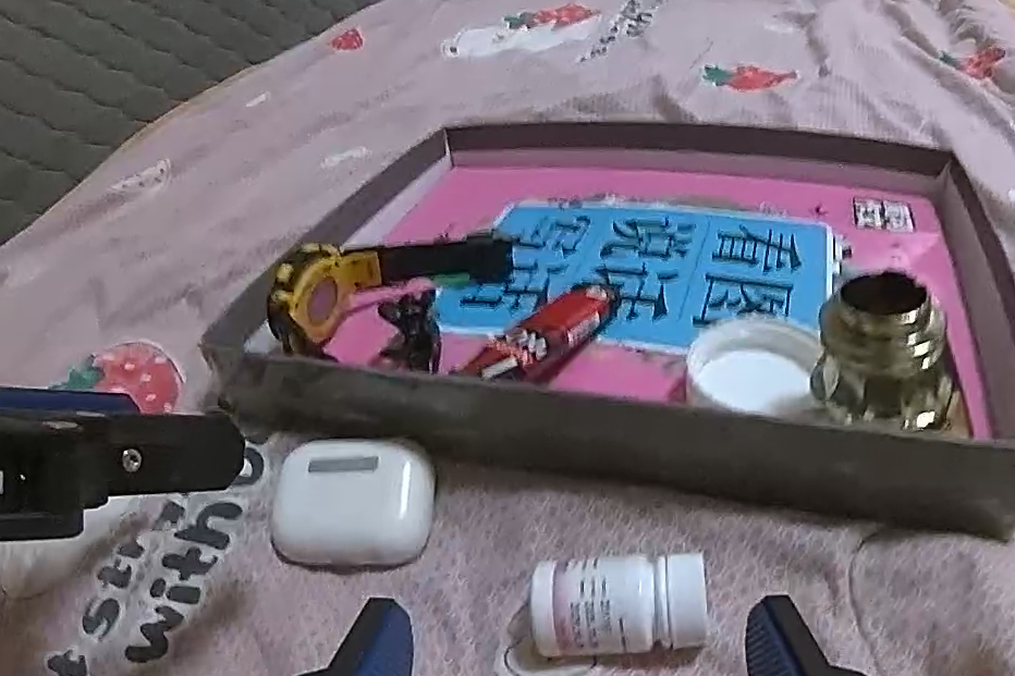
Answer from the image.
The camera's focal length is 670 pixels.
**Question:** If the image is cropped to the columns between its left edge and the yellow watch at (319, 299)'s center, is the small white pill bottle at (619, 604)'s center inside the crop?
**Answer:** No.

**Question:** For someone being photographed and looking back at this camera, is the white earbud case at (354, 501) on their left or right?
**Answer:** Right.

